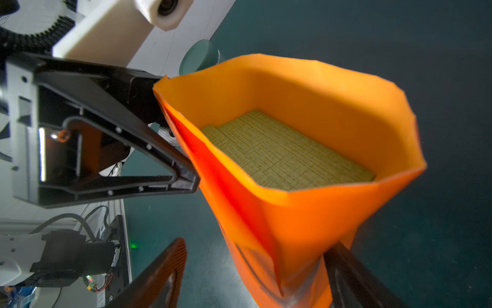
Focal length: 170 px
Relative to my fingertips, how far to the side is the green lid in millimeters? Use signs: + is left. 73
In the wrist camera image, does the gripper need to move up or down to point straight at the green lid? up
Distance from the jaw tips to the green lid along the approach axis in millimeters? 273
